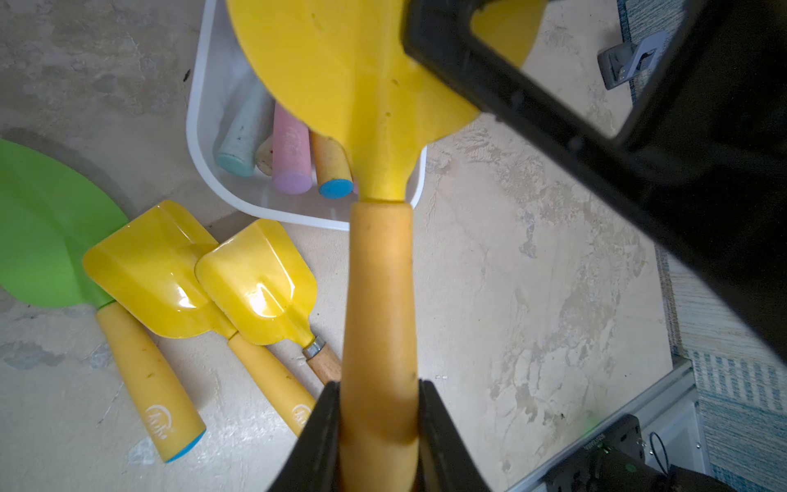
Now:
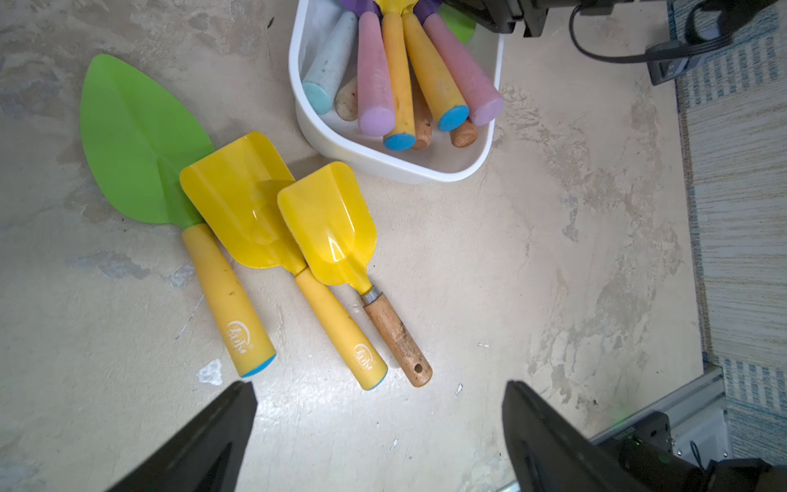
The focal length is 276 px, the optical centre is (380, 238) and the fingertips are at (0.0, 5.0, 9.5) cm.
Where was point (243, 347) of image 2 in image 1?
[164, 433]
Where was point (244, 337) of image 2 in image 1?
[165, 421]
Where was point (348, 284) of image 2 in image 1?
[288, 339]
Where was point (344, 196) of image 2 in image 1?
[276, 248]
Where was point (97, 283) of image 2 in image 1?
[4, 378]
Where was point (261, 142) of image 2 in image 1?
[176, 210]
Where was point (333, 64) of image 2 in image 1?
[250, 128]
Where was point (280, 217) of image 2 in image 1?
[202, 286]
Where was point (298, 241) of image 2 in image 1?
[223, 308]
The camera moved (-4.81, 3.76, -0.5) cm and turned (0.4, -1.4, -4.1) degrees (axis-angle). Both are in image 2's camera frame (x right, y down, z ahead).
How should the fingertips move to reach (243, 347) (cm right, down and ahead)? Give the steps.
Match in image 1: (164, 433)
Lens distortion: small
Corrected for the turn = (164, 433) rotated by (-0.4, 1.4, 4.1) degrees = (161, 417)
Disparity in x = 161 - 243 = -82 px
Pixels from centre = 161 - 380 = -219 px
Depth = (focal length * move right - pixels from centre * move ahead) / disparity = (276 * (-4.81) - (-219) * (-0.5)) / (-82) = (-1327.56 - 109.5) / (-82) = -1437.06 / (-82) = 17.5 cm
Right of the camera: about -8.7 cm
Down from the camera: about 6.5 cm
From the fingertips = (right, down, depth) - fingertips = (-8.7, 6.5, 17.5) - (0.0, 5.0, 9.5) = (-8.7, 1.5, 8.0) cm
Would closing now pinch that exact spot? no
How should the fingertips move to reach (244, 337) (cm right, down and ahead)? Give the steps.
Match in image 1: (165, 421)
Lens distortion: small
Corrected for the turn = (165, 421) rotated by (-0.4, 1.4, 4.1) degrees = (162, 405)
Disparity in x = 162 - 244 = -82 px
Pixels from centre = 162 - 380 = -218 px
Depth = (focal length * move right - pixels from centre * move ahead) / disparity = (276 * (-4.81) - (-218) * (-0.5)) / (-82) = (-1327.56 - 109) / (-82) = -1436.56 / (-82) = 17.5 cm
Right of the camera: about -8.7 cm
Down from the camera: about 5.9 cm
From the fingertips = (right, down, depth) - fingertips = (-8.7, 5.9, 17.5) - (0.0, 5.0, 9.5) = (-8.7, 0.9, 8.0) cm
Would closing now pinch that exact spot? no
